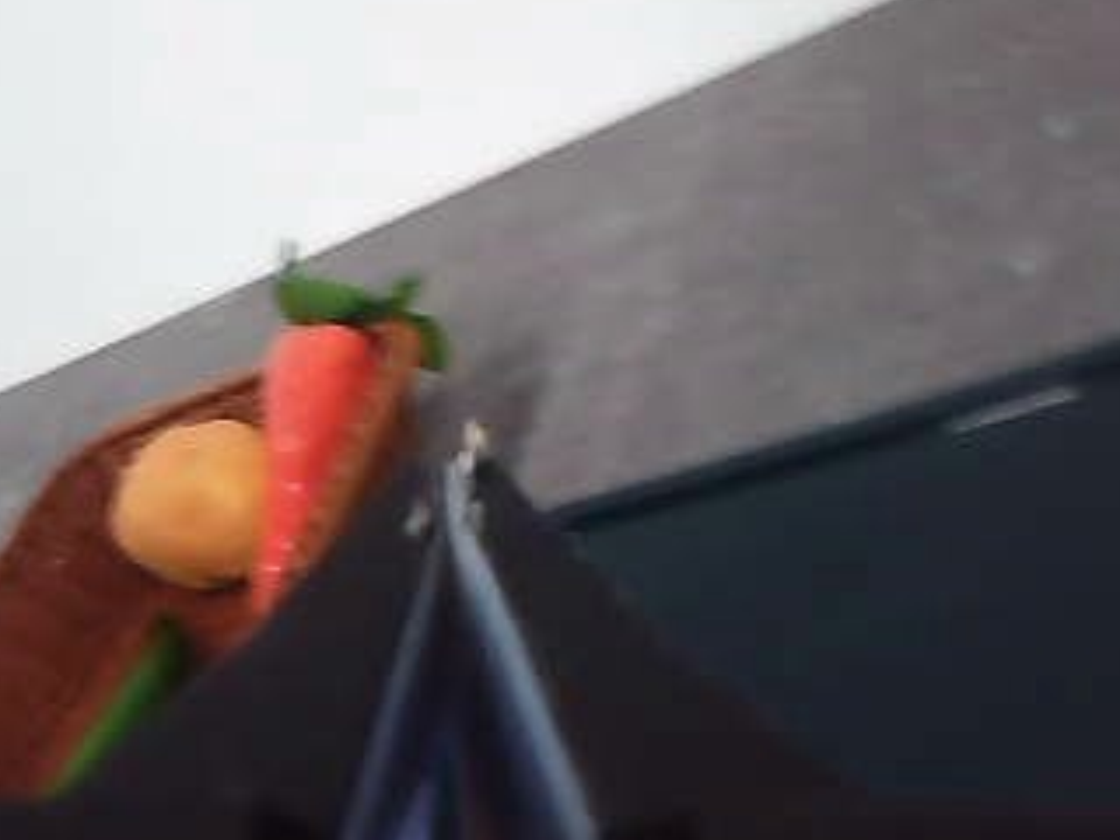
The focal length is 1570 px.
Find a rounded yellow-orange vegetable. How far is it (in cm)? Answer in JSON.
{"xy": [190, 495], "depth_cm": 59.2}
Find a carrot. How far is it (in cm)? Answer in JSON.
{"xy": [323, 355], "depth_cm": 58.3}
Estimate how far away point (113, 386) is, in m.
0.916
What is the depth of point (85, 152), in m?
0.907
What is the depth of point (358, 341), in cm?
58.7
